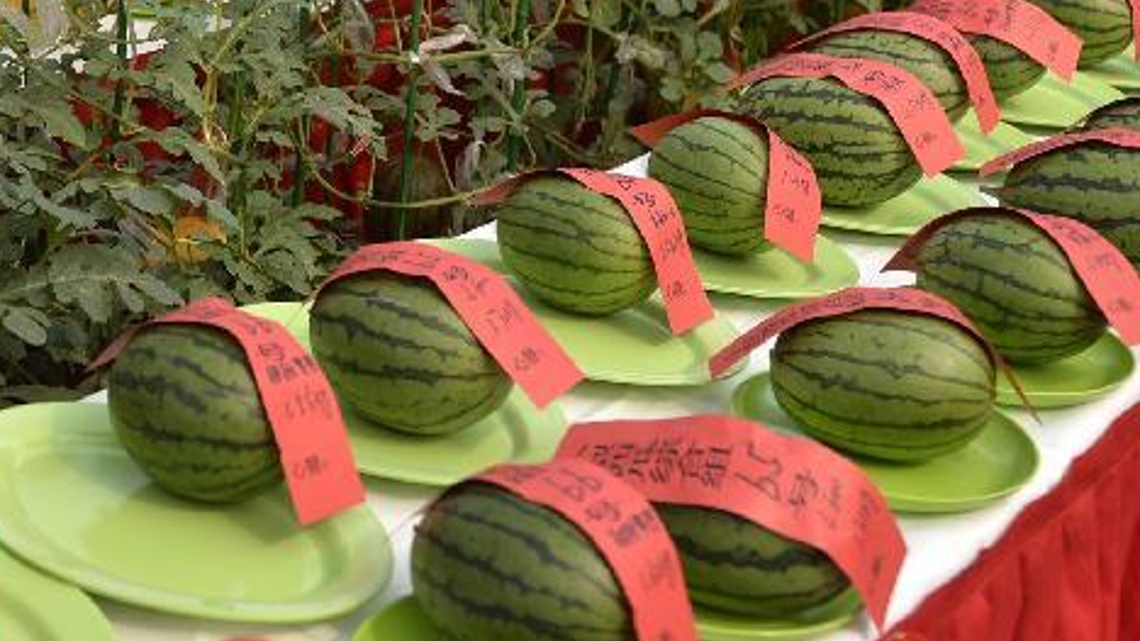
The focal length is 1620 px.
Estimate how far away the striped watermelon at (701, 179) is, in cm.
138.2
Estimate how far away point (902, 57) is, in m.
1.623
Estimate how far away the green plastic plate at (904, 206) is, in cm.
155.3
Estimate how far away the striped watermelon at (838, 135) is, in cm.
148.9
